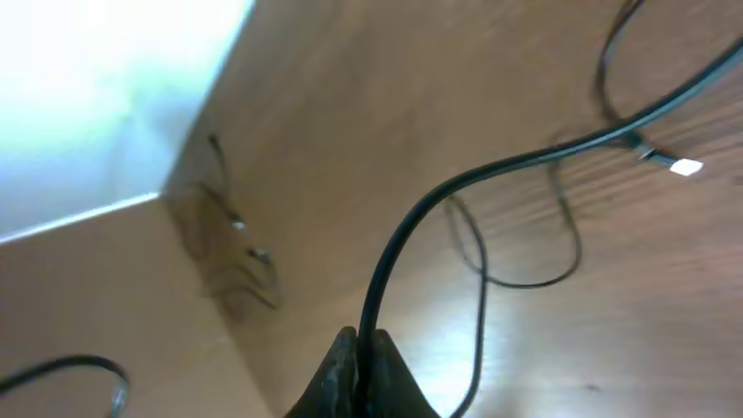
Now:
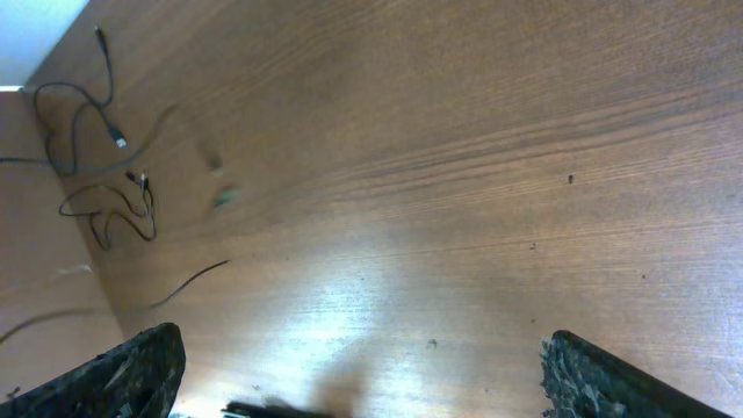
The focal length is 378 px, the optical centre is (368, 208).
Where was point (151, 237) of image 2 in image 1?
[277, 305]
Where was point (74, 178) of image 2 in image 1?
[207, 261]
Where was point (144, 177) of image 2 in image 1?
[263, 252]
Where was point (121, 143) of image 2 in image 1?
[240, 225]
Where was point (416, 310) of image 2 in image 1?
[559, 353]
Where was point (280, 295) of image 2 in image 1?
[405, 349]
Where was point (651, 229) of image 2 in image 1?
out of view
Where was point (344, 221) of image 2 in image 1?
[459, 267]
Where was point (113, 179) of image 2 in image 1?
[237, 258]
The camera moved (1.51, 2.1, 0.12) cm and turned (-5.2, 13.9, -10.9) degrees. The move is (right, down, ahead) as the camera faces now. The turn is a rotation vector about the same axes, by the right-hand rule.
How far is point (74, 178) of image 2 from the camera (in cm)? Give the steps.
In image 1: (207, 261)
Lens distortion: small
Without the rotation = (207, 261) rotated by (5.2, -13.9, 10.9) degrees = (80, 186)
Parallax in y = 186 - 178 = 8 px, too small to triangulate
Depth by eye ≈ 80.8 cm
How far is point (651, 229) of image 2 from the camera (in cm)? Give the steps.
In image 1: out of view, so can't triangulate
Depth by eye ≈ 28.9 cm
